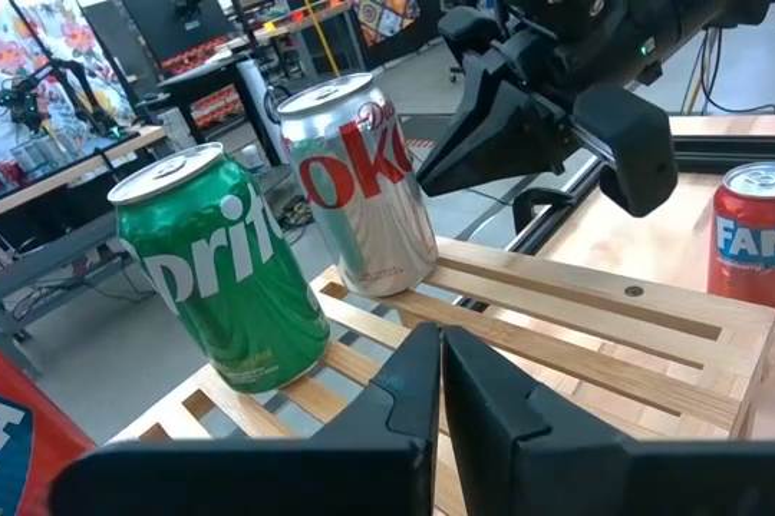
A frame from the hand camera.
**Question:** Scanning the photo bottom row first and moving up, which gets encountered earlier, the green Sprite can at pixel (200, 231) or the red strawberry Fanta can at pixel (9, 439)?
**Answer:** The red strawberry Fanta can

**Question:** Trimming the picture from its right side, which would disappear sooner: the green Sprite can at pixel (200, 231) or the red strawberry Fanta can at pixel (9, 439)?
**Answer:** The green Sprite can

